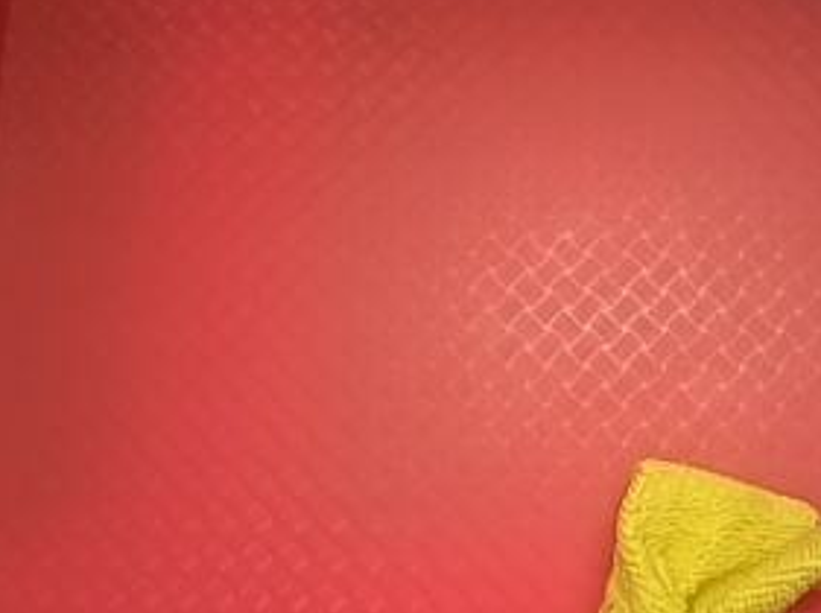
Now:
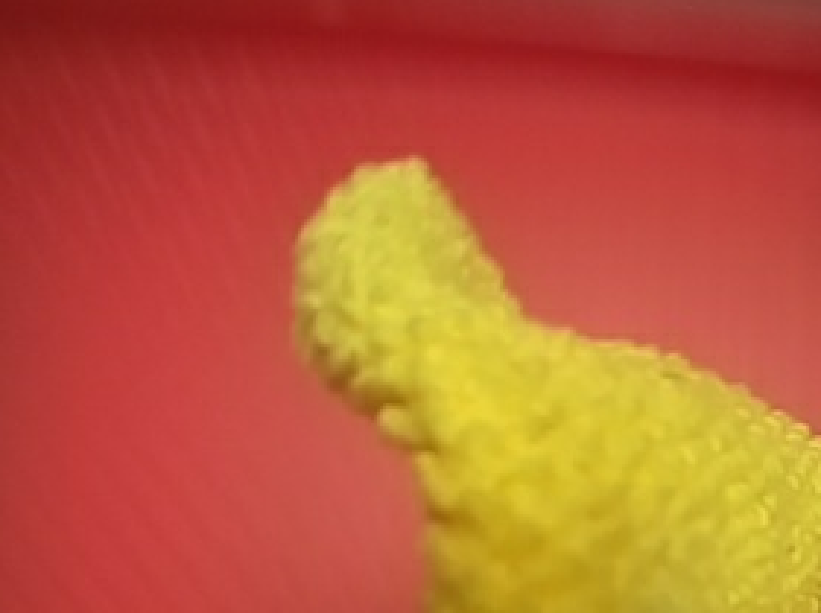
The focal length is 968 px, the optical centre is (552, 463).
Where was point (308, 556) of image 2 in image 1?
[367, 201]
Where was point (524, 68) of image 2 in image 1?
out of view
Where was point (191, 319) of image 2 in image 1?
[273, 46]
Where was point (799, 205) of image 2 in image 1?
out of view
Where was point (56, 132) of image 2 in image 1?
out of view
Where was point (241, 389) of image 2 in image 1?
[312, 90]
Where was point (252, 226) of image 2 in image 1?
out of view
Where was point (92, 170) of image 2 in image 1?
out of view
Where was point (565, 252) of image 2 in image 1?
out of view
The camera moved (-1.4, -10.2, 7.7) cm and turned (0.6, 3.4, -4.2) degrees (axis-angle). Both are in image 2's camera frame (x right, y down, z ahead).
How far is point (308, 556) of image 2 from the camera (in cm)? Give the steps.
Same point in image 1: (367, 201)
Lens distortion: small
Corrected for the turn = (367, 201) rotated by (-0.6, -3.4, 4.2) degrees = (327, 194)
Disparity in y = 194 - 556 = -362 px
Pixels from centre = 194 - 463 = -269 px
Depth = (focal length * move down - pixels from centre * move ahead) / disparity = (968 * (-10.2) - (-269) * 7.7) / (-362) = (-9873.6 - (-2071.3)) / (-362) = -7802.3 / (-362) = 21.6 cm
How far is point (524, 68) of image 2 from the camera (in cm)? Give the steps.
Same point in image 1: out of view, so can't triangulate
Depth: about 22.6 cm
